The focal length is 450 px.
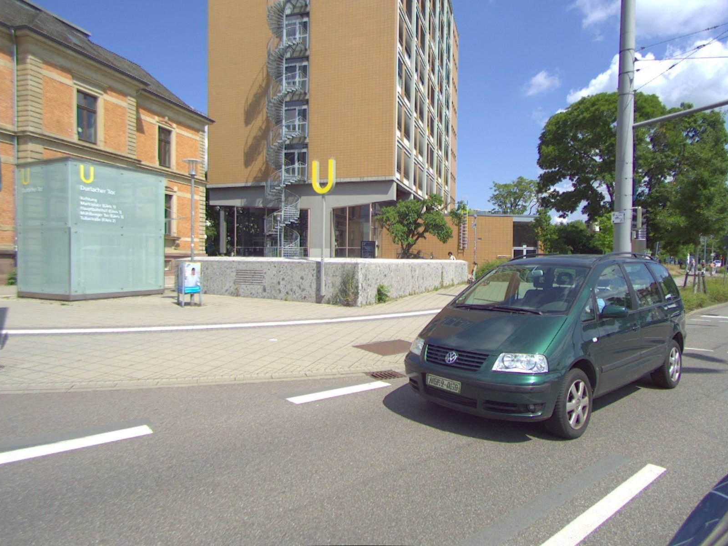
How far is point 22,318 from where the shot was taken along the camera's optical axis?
33.3 feet

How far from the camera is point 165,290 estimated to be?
17880 millimetres

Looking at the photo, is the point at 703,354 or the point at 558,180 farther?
the point at 558,180

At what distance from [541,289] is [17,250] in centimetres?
1615

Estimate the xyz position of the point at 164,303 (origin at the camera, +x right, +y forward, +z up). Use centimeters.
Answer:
(-594, 1346, -88)

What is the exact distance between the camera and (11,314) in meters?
10.6

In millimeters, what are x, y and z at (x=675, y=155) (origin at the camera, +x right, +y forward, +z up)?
(29360, 42559, 10636)

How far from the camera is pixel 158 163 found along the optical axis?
28641 mm

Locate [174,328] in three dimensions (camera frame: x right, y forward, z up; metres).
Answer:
(-3.99, 9.51, -1.12)

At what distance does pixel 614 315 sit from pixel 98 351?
748 centimetres

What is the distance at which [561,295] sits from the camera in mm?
6876

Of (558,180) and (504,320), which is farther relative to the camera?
(558,180)

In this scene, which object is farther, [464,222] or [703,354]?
[464,222]

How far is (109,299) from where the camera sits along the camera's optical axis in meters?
14.2

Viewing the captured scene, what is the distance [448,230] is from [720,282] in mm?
17078

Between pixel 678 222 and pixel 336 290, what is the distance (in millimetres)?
14117

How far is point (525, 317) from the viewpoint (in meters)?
4.43

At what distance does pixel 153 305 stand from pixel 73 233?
337cm

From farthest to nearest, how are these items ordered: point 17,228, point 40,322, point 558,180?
1. point 558,180
2. point 17,228
3. point 40,322

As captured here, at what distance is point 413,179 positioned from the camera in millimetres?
43383

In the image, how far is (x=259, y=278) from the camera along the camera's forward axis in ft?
51.2

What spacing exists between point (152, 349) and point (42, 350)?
5.48 feet

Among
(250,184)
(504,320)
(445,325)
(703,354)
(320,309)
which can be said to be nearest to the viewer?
(504,320)
